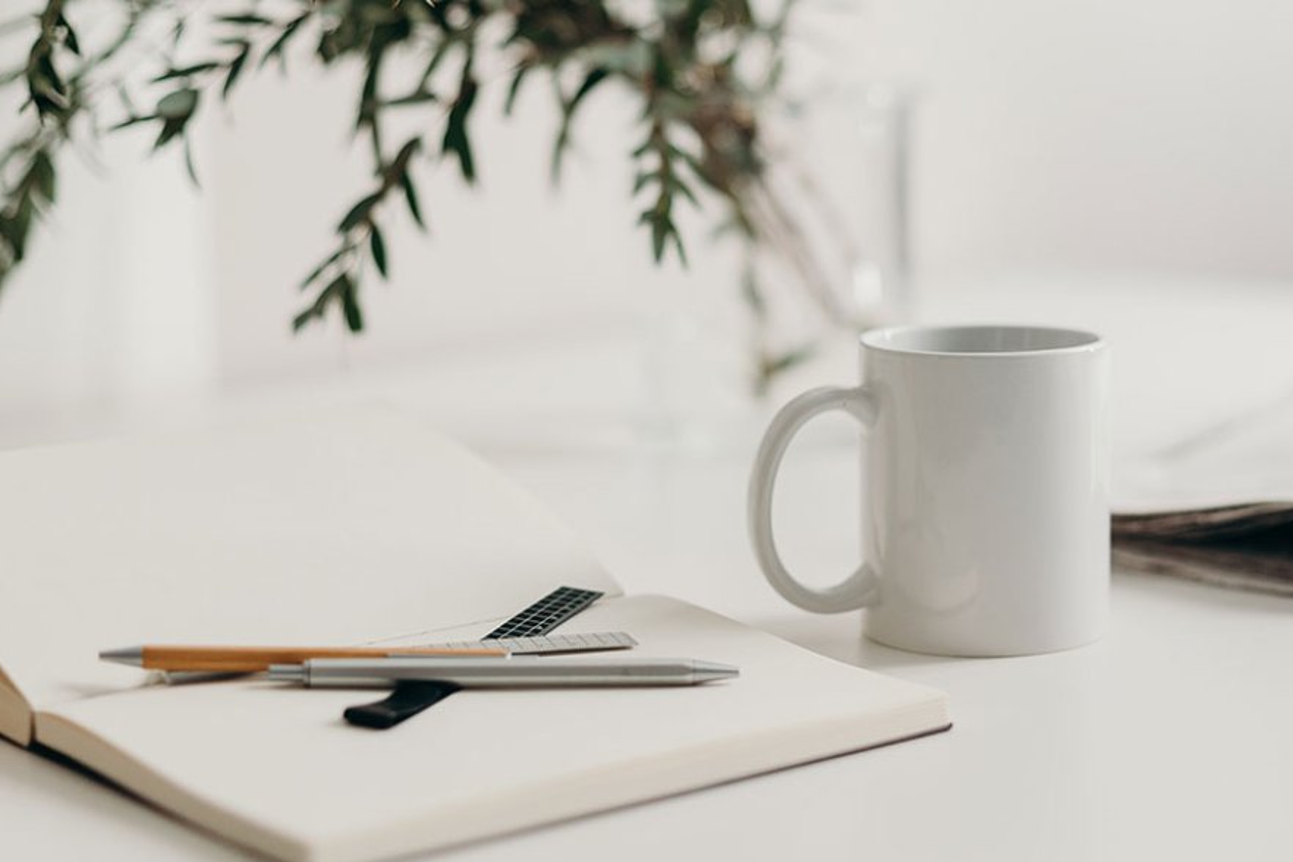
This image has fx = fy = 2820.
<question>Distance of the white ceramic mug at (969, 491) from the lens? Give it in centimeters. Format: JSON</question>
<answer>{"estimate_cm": 90.3}</answer>
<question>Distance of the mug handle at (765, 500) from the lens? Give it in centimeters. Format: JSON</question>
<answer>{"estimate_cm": 92.1}</answer>
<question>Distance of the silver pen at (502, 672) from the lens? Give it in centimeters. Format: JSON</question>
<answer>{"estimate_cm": 84.2}</answer>
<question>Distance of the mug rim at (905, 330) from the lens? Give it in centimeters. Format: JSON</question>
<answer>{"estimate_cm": 94.7}</answer>
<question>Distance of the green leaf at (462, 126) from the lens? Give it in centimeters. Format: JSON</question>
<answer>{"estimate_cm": 103.2}</answer>
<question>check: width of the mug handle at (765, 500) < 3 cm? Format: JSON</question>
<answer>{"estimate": false}</answer>
